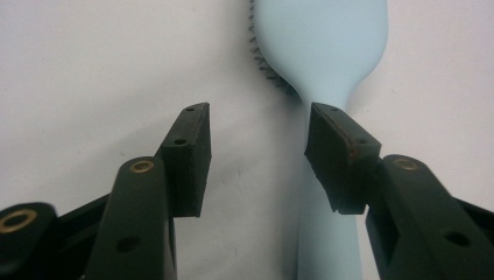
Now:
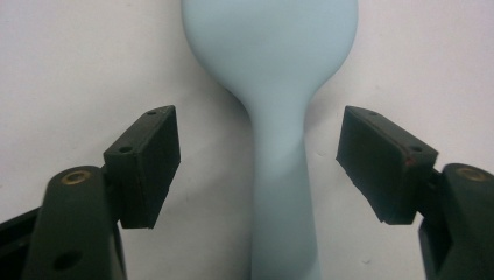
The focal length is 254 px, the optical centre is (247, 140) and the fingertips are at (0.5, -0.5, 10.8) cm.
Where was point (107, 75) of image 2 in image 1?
[173, 65]
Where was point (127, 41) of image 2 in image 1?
[191, 38]
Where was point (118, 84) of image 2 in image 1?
[182, 73]
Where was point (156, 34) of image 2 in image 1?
[216, 35]
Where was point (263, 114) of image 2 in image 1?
[315, 101]
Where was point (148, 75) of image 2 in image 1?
[208, 67]
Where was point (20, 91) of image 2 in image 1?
[98, 73]
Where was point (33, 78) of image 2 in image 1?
[110, 63]
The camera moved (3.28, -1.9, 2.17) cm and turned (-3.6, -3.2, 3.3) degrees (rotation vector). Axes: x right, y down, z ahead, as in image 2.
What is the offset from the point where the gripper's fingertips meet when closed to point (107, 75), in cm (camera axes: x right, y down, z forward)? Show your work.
Same point in image 1: (173, 65)
Lens distortion: small
Corrected for the turn = (173, 65) rotated by (3.6, 3.2, -3.3) degrees = (182, 53)
Parallax in x = 182 - 107 = 75 px
Pixels from centre = 182 - 247 = -65 px
Depth = (focal length * move right - pixels from centre * move ahead) / parallax = (254 * 3.28 - (-65) * 2.17) / 75 = (833.12 - (-141.05)) / 75 = 974.17 / 75 = 13.0 cm
Right of the camera = (x - centre x) * depth / focal length = (107 - 247) * 13.0 / 254 = -7.2 cm
Down from the camera = (y - centre y) * depth / focal length = (75 - 140) * 13.0 / 254 = -3.3 cm
From the fingertips = (right, down, depth) - fingertips = (-7.2, -3.3, 13.0) - (0.5, -0.5, 10.8) = (-7.7, -2.8, 2.2) cm
If I closed now, would that point be between the fingertips? no
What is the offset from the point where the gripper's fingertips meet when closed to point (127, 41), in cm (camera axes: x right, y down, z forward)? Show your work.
Same point in image 1: (191, 38)
Lens distortion: small
Corrected for the turn = (191, 38) rotated by (3.6, 3.2, -3.3) degrees = (198, 23)
Parallax in x = 198 - 127 = 71 px
Pixels from centre = 198 - 247 = -49 px
Depth = (focal length * move right - pixels from centre * move ahead) / parallax = (254 * 3.28 - (-49) * 2.17) / 71 = (833.12 - (-106.33)) / 71 = 939.45 / 71 = 13.2 cm
Right of the camera = (x - centre x) * depth / focal length = (127 - 247) * 13.2 / 254 = -6.2 cm
Down from the camera = (y - centre y) * depth / focal length = (41 - 140) * 13.2 / 254 = -5.1 cm
From the fingertips = (right, down, depth) - fingertips = (-6.2, -5.1, 13.2) - (0.5, -0.5, 10.8) = (-6.7, -4.6, 2.4) cm
If I closed now, would that point be between the fingertips? no
